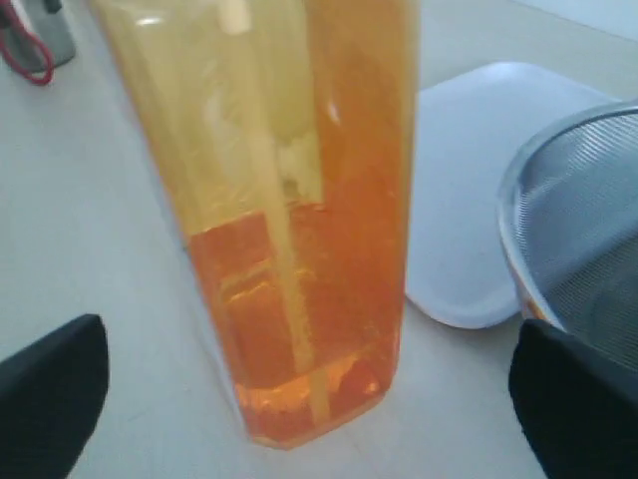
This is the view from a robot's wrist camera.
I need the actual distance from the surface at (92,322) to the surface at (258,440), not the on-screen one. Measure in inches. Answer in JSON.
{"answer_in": 5.3}

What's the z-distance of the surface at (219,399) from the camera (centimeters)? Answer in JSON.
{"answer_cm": 22.3}

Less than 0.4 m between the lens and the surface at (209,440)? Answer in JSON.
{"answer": true}

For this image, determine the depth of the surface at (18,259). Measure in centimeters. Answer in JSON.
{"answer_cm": 29.4}

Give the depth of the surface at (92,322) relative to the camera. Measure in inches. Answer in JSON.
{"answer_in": 3.8}

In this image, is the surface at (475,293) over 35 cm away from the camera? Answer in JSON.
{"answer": false}

